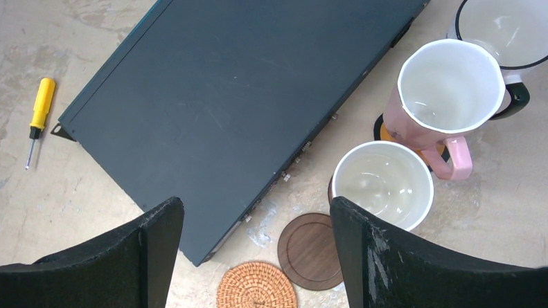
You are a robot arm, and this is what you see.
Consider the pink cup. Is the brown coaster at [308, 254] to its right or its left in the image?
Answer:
Left
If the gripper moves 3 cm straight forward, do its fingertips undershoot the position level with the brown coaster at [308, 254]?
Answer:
Yep
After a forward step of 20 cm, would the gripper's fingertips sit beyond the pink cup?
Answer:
Yep
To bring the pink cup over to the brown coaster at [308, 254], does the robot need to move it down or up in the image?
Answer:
Down
